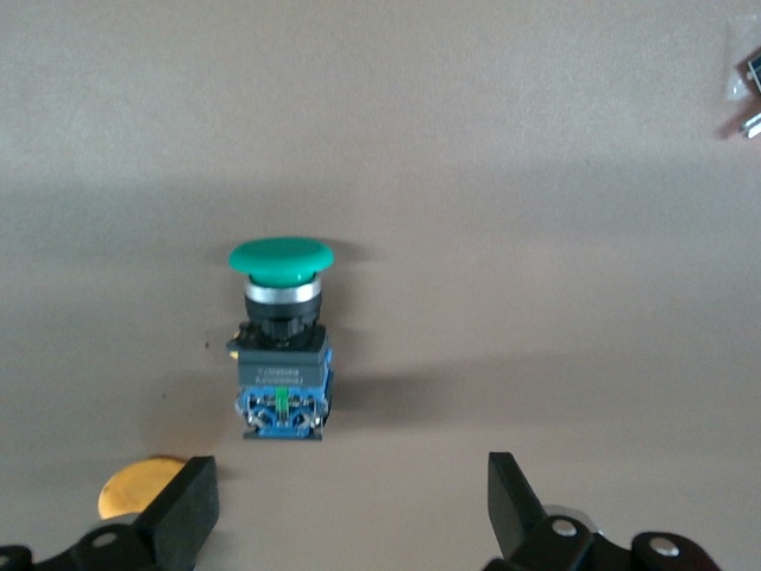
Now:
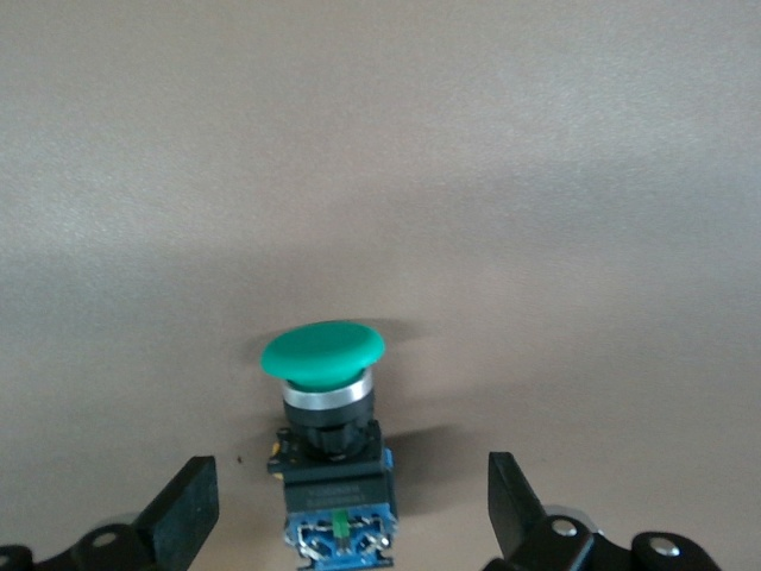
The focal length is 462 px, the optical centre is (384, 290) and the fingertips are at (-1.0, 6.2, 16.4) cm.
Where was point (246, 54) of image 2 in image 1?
out of view
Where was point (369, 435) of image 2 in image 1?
[314, 335]
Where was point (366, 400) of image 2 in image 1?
[313, 301]
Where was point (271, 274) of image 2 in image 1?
[249, 191]
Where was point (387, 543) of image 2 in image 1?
[318, 422]
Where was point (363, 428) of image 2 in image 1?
[308, 325]
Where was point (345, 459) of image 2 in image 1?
[289, 346]
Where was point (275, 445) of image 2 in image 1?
[236, 333]
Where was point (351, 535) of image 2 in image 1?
[289, 411]
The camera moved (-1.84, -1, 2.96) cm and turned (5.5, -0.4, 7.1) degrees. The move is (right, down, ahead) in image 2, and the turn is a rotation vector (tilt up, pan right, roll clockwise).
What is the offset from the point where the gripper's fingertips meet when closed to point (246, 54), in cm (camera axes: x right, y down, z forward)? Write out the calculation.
Match in image 1: out of view, so can't triangulate
Depth ~ 14.6 cm
Right of the camera = (x - centre x) * depth / focal length = (246 - 384) * 14.6 / 462 = -4.4 cm
Down from the camera = (y - centre y) * depth / focal length = (54 - 290) * 14.6 / 462 = -7.5 cm
From the fingertips = (right, down, depth) - fingertips = (-4.4, -7.5, 14.6) - (-1.0, 6.2, 16.4) = (-3.4, -13.7, -1.8) cm
Is that point where the fingertips would close? no
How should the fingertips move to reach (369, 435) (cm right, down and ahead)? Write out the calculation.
Match in image 1: (314, 335)
Lens distortion: small
Corrected for the turn = (314, 335) rotated by (-5.5, 0.4, -7.1) degrees = (325, 388)
Parallax in y = 388 - 435 = -47 px
Pixels from centre = 388 - 290 = 98 px
Depth = (focal length * move down - pixels from centre * move ahead) / parallax = (462 * (-1) - 98 * 2.96) / (-47) = (-462 - 290.08) / (-47) = -752.08 / (-47) = 16.0 cm
Right of the camera = (x - centre x) * depth / focal length = (369 - 384) * 16.0 / 462 = -0.5 cm
Down from the camera = (y - centre y) * depth / focal length = (435 - 290) * 16.0 / 462 = 5.0 cm
From the fingertips = (right, down, depth) - fingertips = (-0.5, 5.0, 16.0) - (-1.0, 6.2, 16.4) = (0.5, -1.2, -0.4) cm
Is that point where the fingertips would close? maybe
